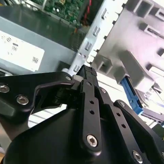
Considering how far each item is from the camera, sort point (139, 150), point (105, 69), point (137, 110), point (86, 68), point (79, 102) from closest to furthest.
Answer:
1. point (139, 150)
2. point (79, 102)
3. point (86, 68)
4. point (137, 110)
5. point (105, 69)

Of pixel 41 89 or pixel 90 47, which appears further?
pixel 90 47

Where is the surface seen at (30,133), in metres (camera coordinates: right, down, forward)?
(-0.024, 0.024, 0.063)

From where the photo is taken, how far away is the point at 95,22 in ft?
0.542

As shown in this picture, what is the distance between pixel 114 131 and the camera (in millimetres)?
86

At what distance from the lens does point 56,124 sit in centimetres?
7.4

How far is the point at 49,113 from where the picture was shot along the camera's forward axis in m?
0.490

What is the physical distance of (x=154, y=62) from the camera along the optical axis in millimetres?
367

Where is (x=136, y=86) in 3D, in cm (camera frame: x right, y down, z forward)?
(9.8, 0.8, 24.5)

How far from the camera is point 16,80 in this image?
0.274 feet

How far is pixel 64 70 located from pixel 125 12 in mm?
210

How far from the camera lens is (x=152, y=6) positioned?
26.4 cm

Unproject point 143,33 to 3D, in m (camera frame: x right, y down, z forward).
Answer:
(0.147, -0.116, 0.327)

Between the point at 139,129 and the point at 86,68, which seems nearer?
the point at 139,129

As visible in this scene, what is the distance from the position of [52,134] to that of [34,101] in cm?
2.2

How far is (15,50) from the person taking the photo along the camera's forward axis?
0.201 metres

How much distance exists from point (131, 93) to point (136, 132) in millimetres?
211

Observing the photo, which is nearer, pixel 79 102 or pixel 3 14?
pixel 79 102

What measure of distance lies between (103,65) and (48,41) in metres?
0.194

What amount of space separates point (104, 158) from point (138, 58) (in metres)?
0.341

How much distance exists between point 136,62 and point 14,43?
0.233 m

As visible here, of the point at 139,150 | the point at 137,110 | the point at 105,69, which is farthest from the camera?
the point at 105,69

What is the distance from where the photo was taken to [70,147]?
2.59 inches
